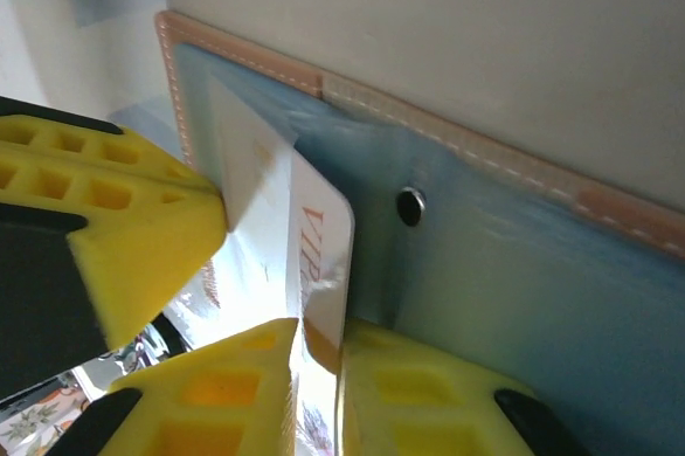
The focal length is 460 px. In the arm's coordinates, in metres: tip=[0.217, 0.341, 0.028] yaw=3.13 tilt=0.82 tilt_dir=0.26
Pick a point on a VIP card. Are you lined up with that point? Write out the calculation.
VIP card: pixel (316, 246)
Where the gripper would land, going straight down: (317, 339)
Error right in the picture ≈ -0.004 m
Error up in the picture ≈ 0.022 m
Picture right, in the arm's axes = (cos(yaw), sin(yaw)) = (cos(3.13), sin(3.13)) = (-1.000, 0.012)
Picture up, in the arm's axes = (-sin(yaw), cos(yaw)) = (-0.012, -1.000)
Move = error right × picture right + error up × picture up = -0.004 × (-1.000, 0.012) + 0.022 × (-0.012, -1.000) = (0.004, -0.022) m
Goal = tip + move = (0.217, 0.341) + (0.004, -0.022) = (0.221, 0.319) m
Distance to move = √(0.004² + (-0.022)²) = 0.022 m
Lined up (within 0.02 m)? 0.022 ≥ 0.02, so no
